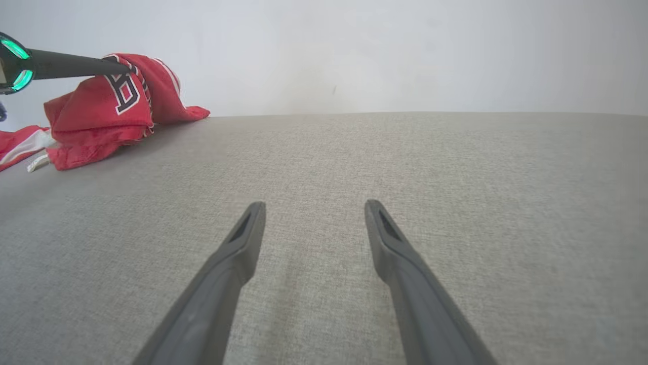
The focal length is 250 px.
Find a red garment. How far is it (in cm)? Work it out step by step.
Location: (102, 117)
Edge pixels: (52, 129), (177, 78)
Apparent size = √((177 − 52)² + (129 − 78)²) = 135 px
True size ≈ 15.2 cm
Depth = focal length × true size ÷ apparent size = 250 × 15.2 ÷ 135 = 28.1 cm
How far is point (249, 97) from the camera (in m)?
0.56
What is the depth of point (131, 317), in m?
0.14
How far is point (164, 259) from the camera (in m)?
0.17
